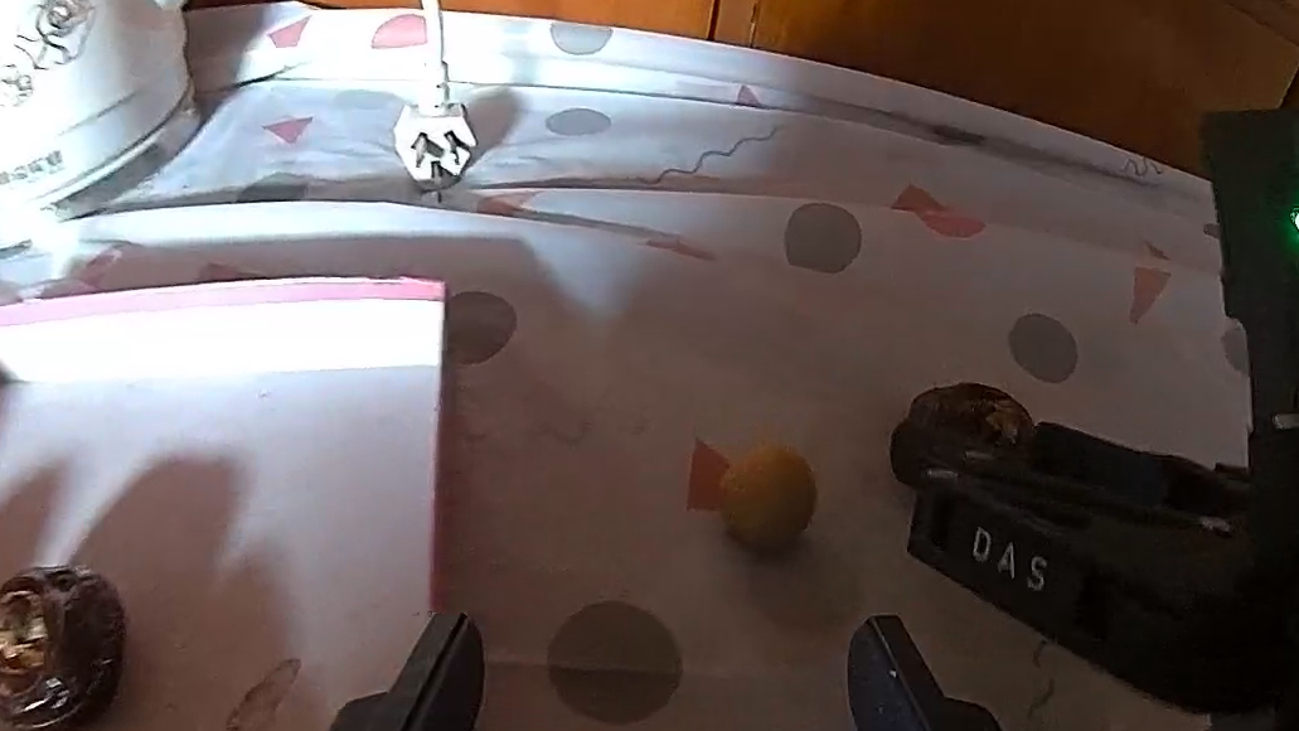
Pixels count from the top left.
Quick one: the dark brown fruit at pixel (49, 644) or the yellow-green fruit at pixel (770, 485), which is farther out from the camera?
The yellow-green fruit
Could you tell me the width of the yellow-green fruit at pixel (770, 485)?
2.5 cm
How distant is the dark brown fruit at pixel (49, 644) from the yellow-green fruit at pixel (770, 485)?
17.8 cm
